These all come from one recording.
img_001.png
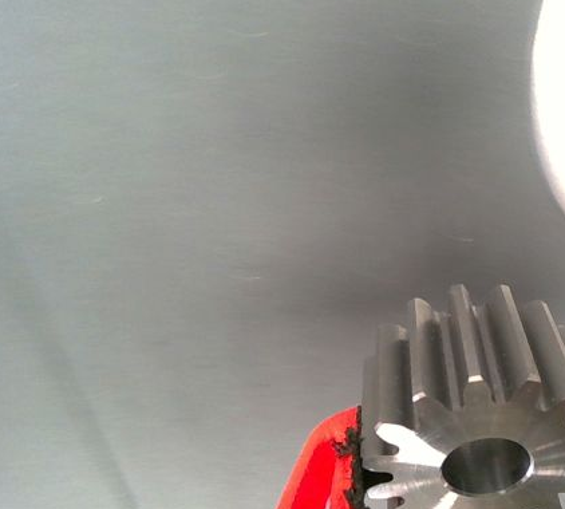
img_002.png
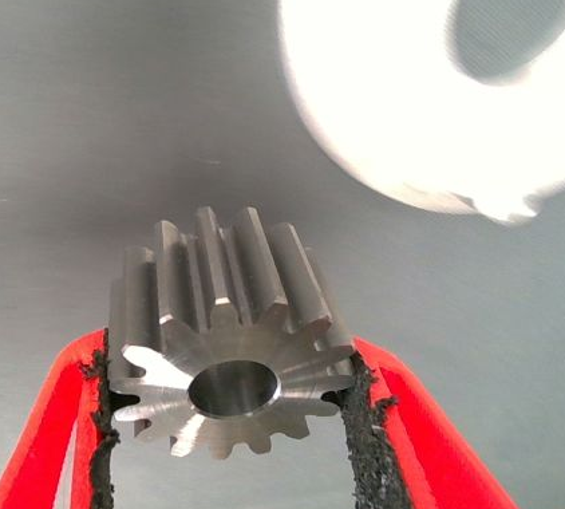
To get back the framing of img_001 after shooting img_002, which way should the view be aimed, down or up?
up

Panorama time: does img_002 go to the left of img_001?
no

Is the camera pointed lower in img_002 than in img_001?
yes

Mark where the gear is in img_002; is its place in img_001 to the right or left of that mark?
right

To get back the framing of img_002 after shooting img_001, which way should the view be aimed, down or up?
down

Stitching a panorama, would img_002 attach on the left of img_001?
no

